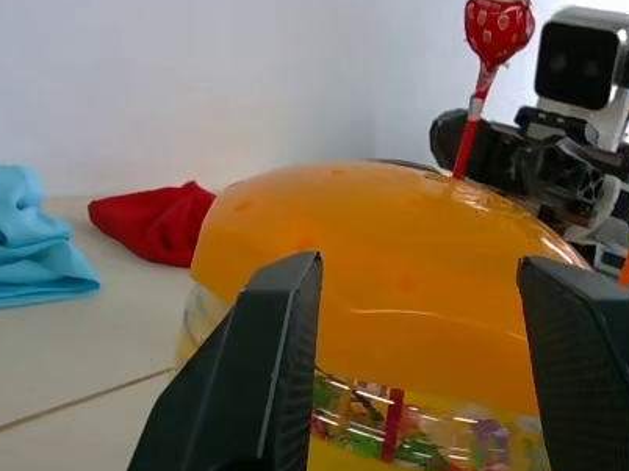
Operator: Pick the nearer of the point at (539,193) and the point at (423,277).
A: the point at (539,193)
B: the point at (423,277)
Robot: B: the point at (423,277)
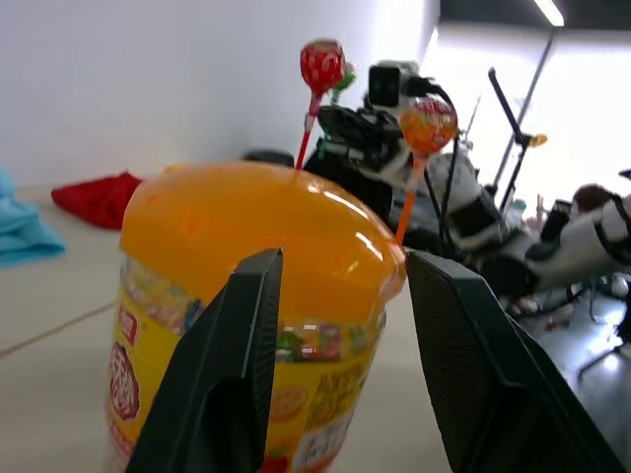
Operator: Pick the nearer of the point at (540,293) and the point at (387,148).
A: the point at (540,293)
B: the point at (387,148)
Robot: B: the point at (387,148)
